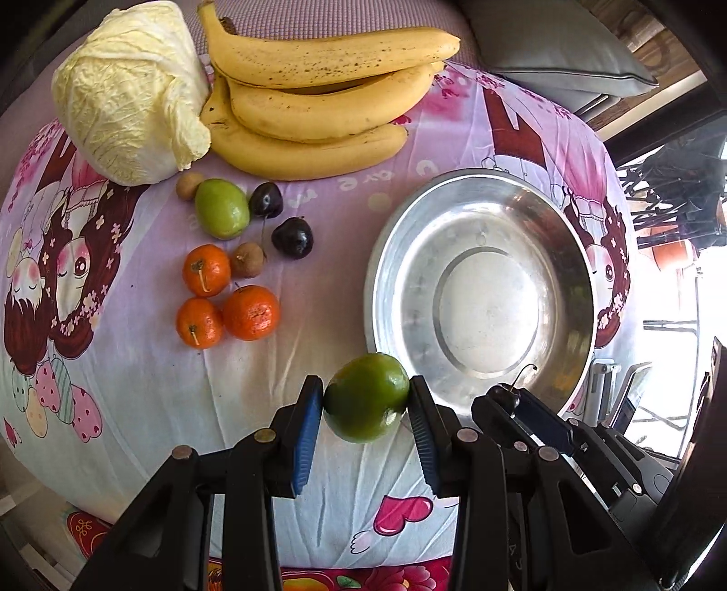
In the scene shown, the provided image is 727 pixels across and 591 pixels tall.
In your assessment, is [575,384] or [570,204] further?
[570,204]

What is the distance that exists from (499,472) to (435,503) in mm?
171

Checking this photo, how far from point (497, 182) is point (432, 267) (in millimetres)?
90

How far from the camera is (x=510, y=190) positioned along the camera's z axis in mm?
191

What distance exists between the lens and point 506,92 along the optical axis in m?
0.23

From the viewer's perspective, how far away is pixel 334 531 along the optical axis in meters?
0.17

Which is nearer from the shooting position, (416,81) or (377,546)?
(416,81)

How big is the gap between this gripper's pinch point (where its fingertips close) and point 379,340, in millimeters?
50

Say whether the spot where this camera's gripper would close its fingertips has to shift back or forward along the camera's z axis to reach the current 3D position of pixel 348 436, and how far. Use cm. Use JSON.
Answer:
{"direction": "back", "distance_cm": 2.2}

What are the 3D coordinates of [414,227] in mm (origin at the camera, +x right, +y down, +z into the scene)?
(37, -60, 188)

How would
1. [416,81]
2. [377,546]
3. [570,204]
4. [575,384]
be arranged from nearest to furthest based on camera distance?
[416,81], [377,546], [575,384], [570,204]

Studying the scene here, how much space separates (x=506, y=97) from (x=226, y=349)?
39.3 centimetres

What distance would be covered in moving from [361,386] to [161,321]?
0.521 ft

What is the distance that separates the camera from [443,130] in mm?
209

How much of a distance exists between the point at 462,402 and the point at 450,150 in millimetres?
212

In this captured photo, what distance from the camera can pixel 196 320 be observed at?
0.15 m

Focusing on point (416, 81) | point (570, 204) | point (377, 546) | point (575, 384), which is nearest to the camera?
point (416, 81)

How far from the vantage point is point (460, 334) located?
0.20 metres

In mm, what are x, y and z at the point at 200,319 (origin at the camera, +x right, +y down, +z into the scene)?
(-101, 5, 152)

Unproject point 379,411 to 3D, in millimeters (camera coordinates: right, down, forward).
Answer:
(6, 38, 103)

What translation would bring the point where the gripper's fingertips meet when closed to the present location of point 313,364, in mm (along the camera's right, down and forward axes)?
(-32, 0, 49)

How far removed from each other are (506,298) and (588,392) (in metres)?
0.15

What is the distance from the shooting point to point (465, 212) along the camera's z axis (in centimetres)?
20.2

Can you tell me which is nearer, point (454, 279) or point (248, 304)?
point (248, 304)

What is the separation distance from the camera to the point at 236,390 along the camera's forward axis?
0.560 ft

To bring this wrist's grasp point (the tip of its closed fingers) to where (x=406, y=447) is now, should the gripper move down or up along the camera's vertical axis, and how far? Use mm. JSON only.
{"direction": "down", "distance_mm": 63}

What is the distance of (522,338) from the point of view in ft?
0.67
